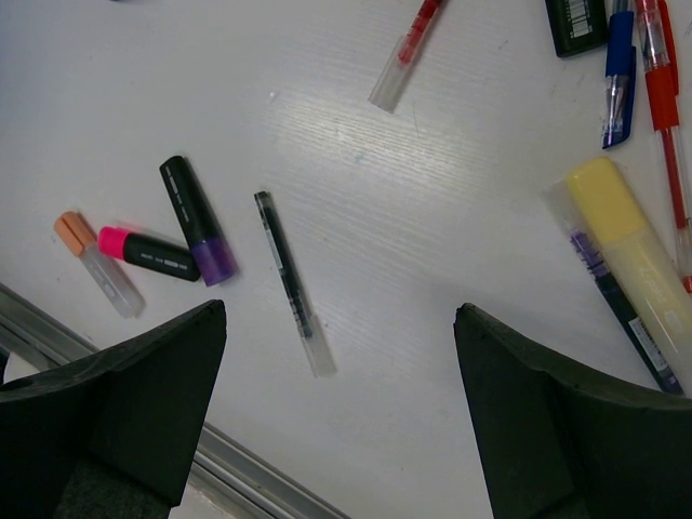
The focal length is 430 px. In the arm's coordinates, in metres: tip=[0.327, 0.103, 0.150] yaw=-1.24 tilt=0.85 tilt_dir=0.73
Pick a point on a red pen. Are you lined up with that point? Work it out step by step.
Red pen: pixel (656, 31)
Spot straight below the gripper: (431, 266)
Offset right in the image ≈ 0.111 m
Offset up in the image ≈ 0.122 m
Image right, in the arm's axes = (cos(yaw), sin(yaw)) = (cos(-1.24), sin(-1.24)) = (0.325, -0.946)
Image up, in the arm's axes = (-sin(yaw), cos(yaw)) = (0.946, 0.325)
Move = offset right × image right + offset up × image up = 0.111 × (0.325, -0.946) + 0.122 × (0.946, 0.325) = (0.151, -0.065) m
Target = tip + move = (0.327, 0.103) + (0.151, -0.065) = (0.478, 0.038) m
Length of the move = √(0.151² + (-0.065)²) = 0.164 m
Lined up (within 0.02 m)? 0.164 ≥ 0.02, so no
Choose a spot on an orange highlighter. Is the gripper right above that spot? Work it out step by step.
Orange highlighter: pixel (70, 226)
Spot straight below the gripper: (431, 266)
Offset right in the image ≈ -0.334 m
Offset up in the image ≈ 0.019 m
Image right, in the arm's axes = (cos(yaw), sin(yaw)) = (cos(-1.24), sin(-1.24)) = (0.325, -0.946)
Image up, in the arm's axes = (-sin(yaw), cos(yaw)) = (0.946, 0.325)
Move = offset right × image right + offset up × image up = -0.334 × (0.325, -0.946) + 0.019 × (0.946, 0.325) = (-0.091, 0.322) m
Target = tip + move = (0.327, 0.103) + (-0.091, 0.322) = (0.236, 0.425) m
Length of the move = √((-0.091)² + 0.322²) = 0.335 m
Lined up (within 0.02 m)? 0.335 ≥ 0.02, so no
